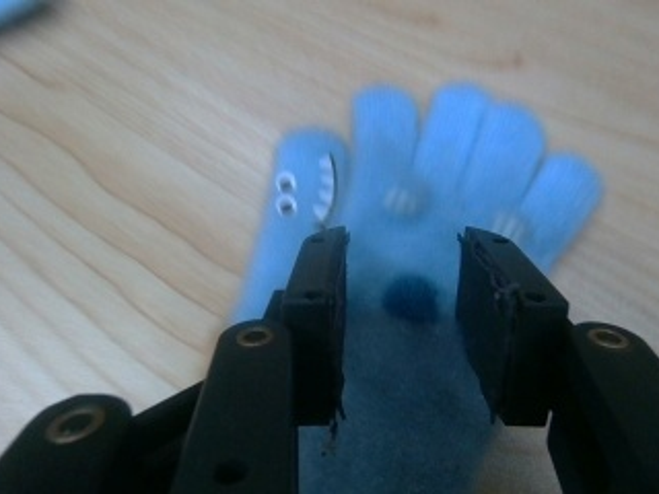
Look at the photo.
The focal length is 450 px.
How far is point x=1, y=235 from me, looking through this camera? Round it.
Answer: roughly 13 centimeters
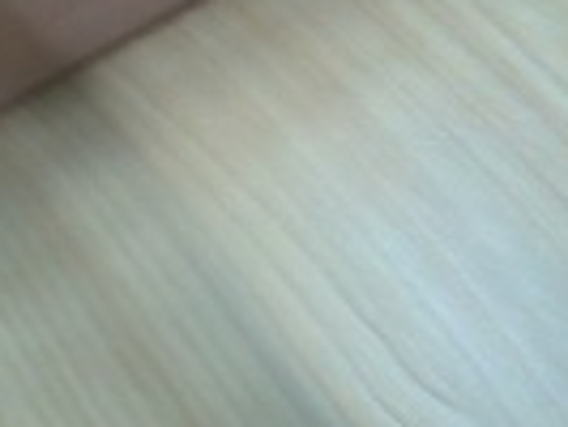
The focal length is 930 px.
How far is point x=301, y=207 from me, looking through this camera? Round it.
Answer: roughly 25 centimeters
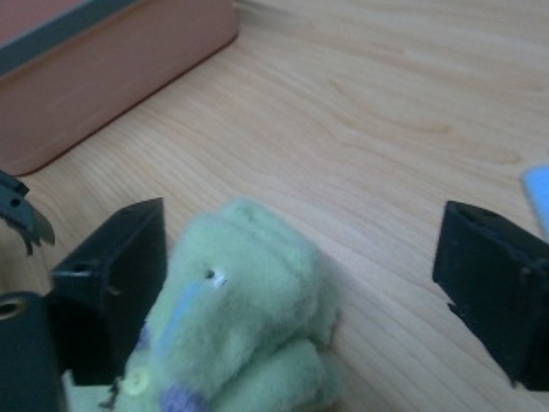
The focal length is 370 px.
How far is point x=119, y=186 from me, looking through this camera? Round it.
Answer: roughly 26 centimeters
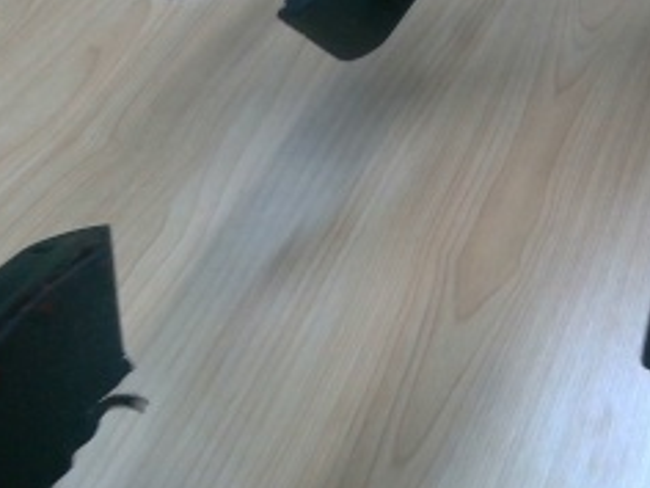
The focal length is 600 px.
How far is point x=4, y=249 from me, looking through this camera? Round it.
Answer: roughly 25 centimeters
